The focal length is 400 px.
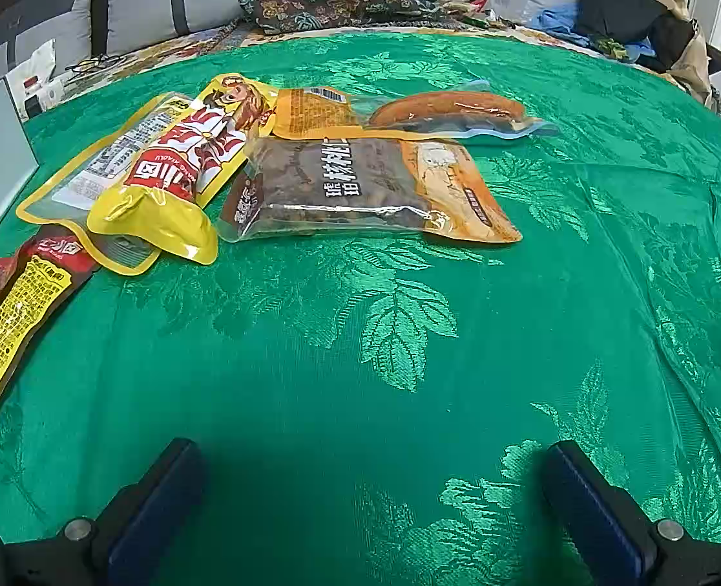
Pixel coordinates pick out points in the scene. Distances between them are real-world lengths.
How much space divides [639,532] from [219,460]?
0.112m

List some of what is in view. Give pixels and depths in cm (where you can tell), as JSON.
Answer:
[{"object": "green brocade cloth", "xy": [405, 337], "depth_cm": 13.4}, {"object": "clear yellow-edged pouch", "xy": [108, 176]}]

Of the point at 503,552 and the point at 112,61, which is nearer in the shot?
the point at 503,552

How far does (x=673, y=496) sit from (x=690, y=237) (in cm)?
16.2

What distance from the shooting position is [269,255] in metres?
0.162

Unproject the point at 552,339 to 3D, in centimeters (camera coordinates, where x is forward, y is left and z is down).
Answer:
(13.2, -6.9, 1.6)

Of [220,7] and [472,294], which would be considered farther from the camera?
[220,7]

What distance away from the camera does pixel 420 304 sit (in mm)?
143

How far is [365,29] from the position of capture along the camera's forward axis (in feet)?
2.404

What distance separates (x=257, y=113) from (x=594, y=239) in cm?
19.5

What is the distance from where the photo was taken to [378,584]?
0.083 m

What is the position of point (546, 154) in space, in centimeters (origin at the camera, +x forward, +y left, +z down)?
(22.1, -11.5, -8.9)

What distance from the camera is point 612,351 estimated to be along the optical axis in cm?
12.7

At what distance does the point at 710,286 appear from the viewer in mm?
149

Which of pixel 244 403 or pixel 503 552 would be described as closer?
pixel 503 552

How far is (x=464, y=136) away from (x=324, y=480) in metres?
0.197

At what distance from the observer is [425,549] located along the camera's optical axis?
0.292 feet

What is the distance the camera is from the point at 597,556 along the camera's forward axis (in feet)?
0.204
